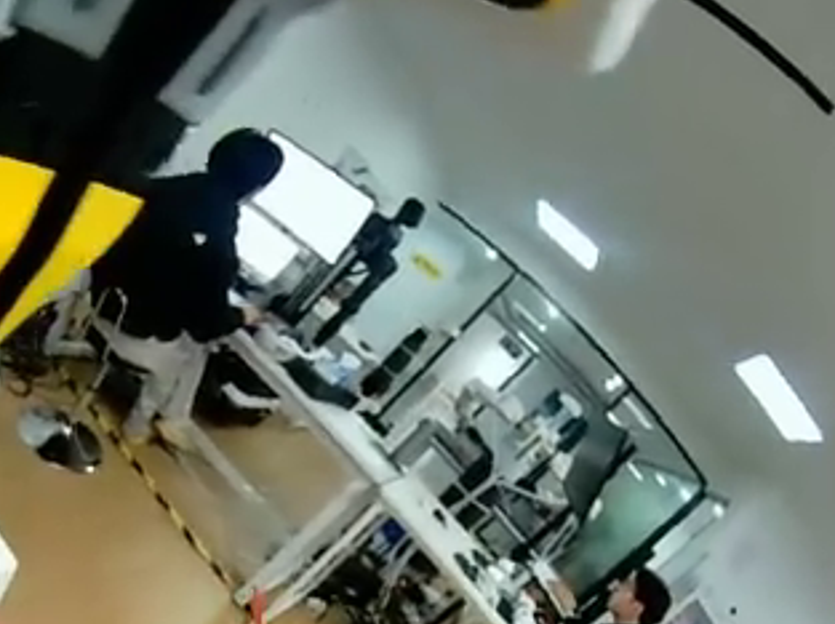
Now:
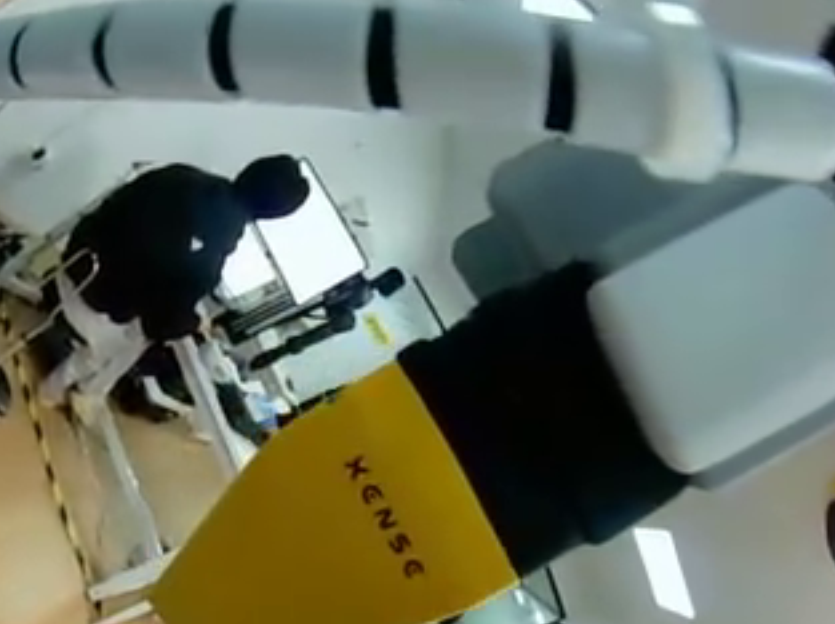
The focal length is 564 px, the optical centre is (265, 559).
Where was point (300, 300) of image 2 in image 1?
[333, 260]
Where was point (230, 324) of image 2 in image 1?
[281, 307]
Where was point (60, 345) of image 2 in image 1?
[129, 384]
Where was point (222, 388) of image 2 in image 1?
[289, 365]
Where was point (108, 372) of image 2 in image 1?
[181, 391]
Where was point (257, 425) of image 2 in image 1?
[334, 387]
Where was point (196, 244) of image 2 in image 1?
[199, 238]
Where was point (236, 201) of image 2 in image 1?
[217, 186]
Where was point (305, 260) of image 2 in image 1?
[322, 224]
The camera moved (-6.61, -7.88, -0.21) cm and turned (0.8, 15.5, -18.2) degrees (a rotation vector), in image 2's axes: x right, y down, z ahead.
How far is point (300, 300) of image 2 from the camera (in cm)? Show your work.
Match in image 1: (333, 260)
Lens distortion: too large to triangulate
Estimated depth ≈ 215.3 cm
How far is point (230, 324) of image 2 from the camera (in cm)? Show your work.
Match in image 1: (281, 307)
Lens distortion: too large to triangulate
Estimated depth ≈ 298.1 cm
